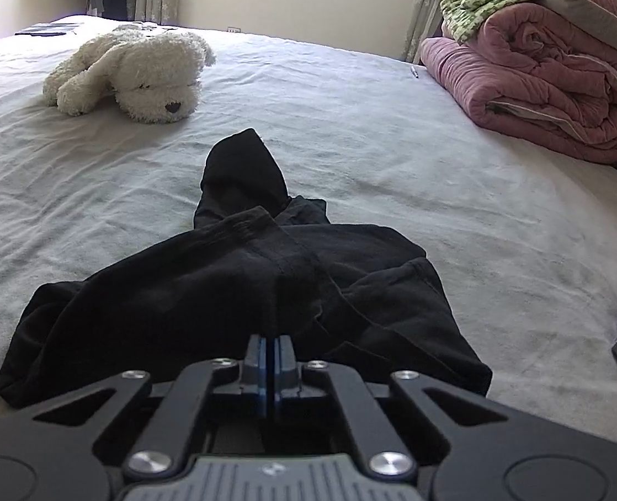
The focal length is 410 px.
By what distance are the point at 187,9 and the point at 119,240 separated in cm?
244.7

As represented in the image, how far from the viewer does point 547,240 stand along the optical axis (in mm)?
398

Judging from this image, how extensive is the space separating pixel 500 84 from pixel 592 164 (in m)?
0.282

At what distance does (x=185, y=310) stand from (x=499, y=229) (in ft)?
1.131

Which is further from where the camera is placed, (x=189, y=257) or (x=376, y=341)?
(x=189, y=257)

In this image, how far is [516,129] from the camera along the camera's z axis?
747 millimetres

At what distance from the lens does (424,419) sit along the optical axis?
7.0cm

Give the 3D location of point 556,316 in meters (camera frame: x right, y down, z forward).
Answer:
(0.208, 0.055, 0.295)

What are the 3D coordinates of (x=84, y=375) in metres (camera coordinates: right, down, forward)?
(-0.102, 0.059, 0.162)

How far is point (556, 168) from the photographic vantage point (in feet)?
2.040

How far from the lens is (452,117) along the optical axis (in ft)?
2.471

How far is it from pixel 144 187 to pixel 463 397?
1.079 feet

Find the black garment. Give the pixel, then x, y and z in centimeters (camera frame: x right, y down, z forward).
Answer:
[246,287], at (-2.6, 1.5, 16.9)

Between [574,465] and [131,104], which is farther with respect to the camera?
[131,104]

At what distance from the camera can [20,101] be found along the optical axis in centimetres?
49.1

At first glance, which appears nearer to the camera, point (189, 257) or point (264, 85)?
point (189, 257)

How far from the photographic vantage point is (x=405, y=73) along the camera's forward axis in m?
1.117

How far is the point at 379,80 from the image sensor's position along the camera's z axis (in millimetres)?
922

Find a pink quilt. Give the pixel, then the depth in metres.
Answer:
(538, 83), 0.708 metres
